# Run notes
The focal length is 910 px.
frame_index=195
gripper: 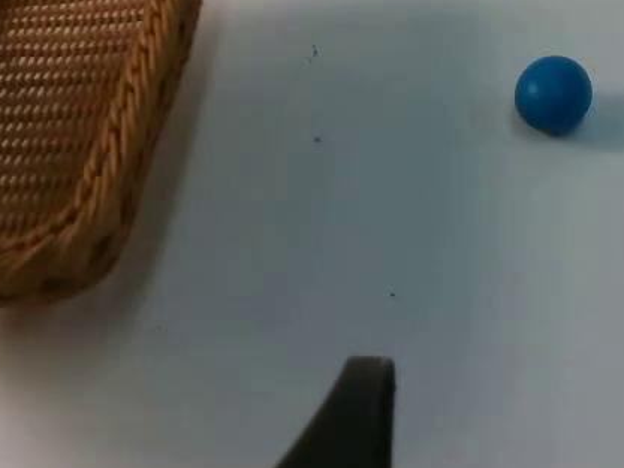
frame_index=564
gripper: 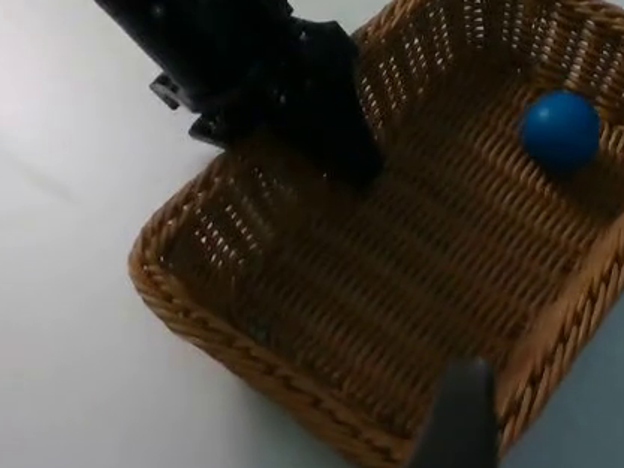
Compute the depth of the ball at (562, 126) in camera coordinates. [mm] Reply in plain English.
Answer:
It's 504 mm away.
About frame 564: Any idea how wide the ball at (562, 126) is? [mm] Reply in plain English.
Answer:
About 44 mm, judging by the image.
